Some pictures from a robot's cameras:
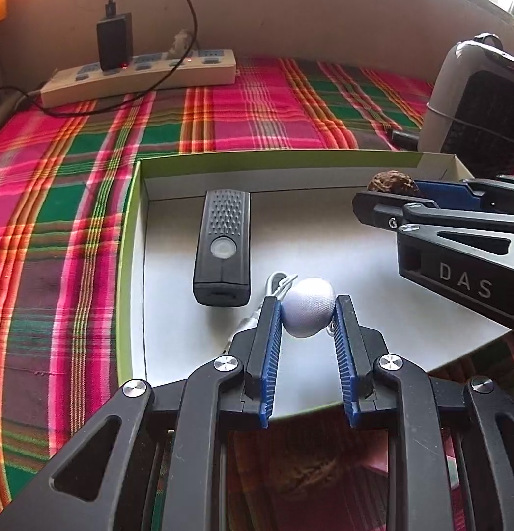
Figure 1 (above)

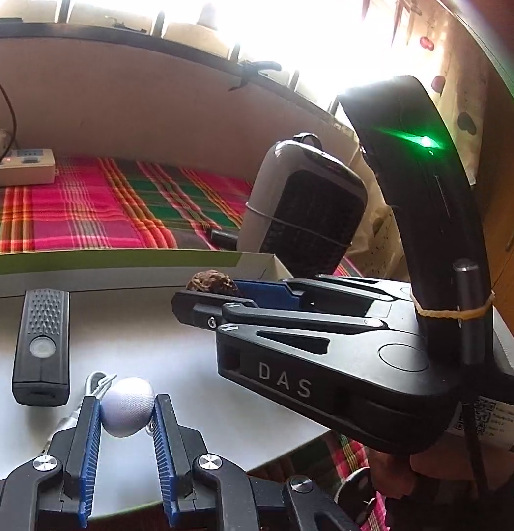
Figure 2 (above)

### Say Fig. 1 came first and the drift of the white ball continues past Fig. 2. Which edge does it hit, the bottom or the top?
the bottom

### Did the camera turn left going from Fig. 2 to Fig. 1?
yes

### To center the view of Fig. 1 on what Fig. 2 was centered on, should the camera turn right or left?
right

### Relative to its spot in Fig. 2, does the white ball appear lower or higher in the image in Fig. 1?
higher

